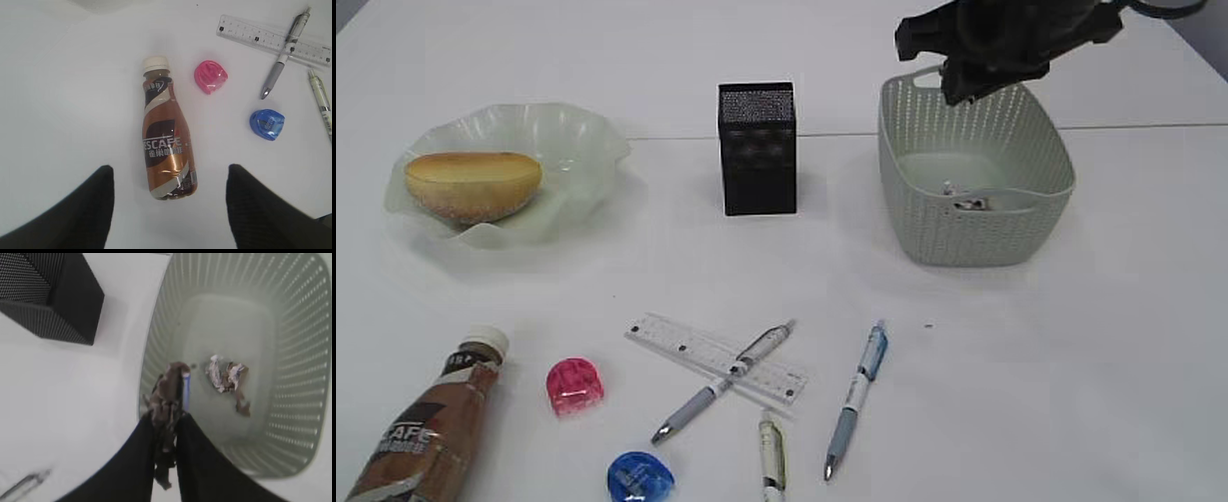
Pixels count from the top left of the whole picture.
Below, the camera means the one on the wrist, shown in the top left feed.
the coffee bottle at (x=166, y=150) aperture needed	5.3 cm.
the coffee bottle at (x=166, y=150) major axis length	16.3 cm.
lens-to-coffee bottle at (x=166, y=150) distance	27.8 cm.
